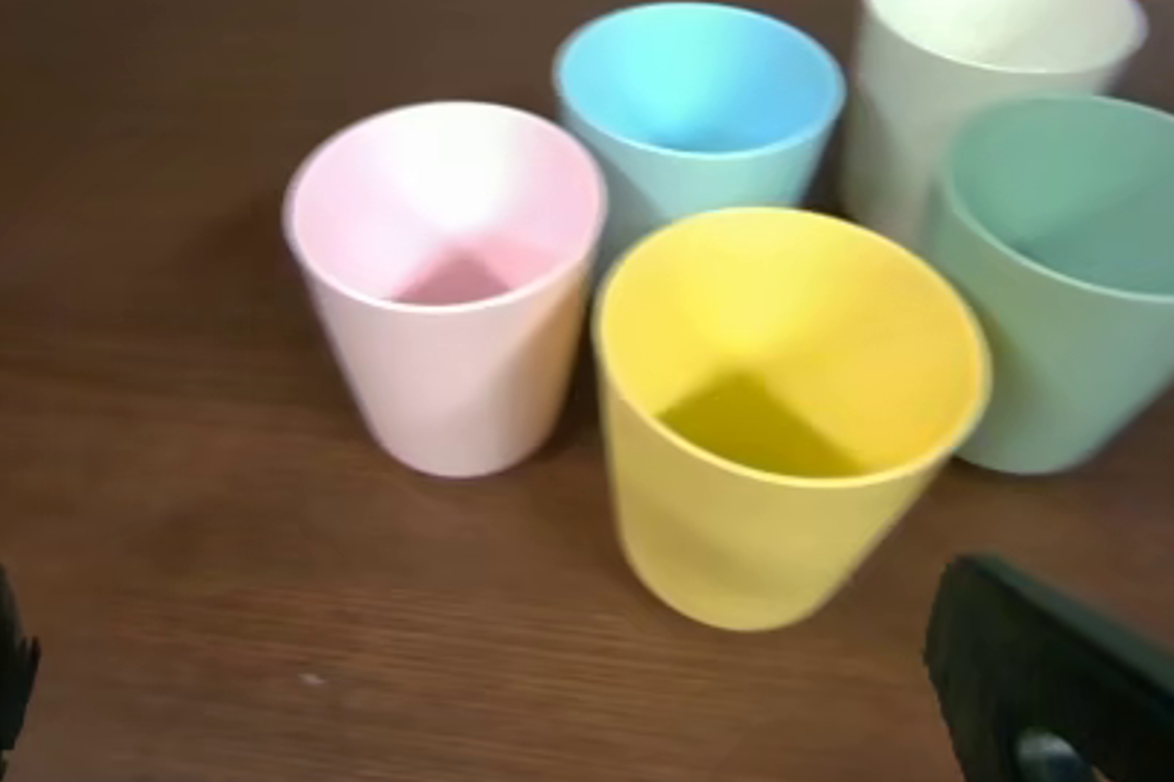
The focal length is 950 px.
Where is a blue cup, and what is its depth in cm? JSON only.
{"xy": [696, 83], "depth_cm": 29.9}
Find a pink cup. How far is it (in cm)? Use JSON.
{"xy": [442, 208], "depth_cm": 26.9}
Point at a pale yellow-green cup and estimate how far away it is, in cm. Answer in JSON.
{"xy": [792, 360], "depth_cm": 24.0}
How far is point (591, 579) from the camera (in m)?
0.25
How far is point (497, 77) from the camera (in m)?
0.42
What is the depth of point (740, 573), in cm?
20.2
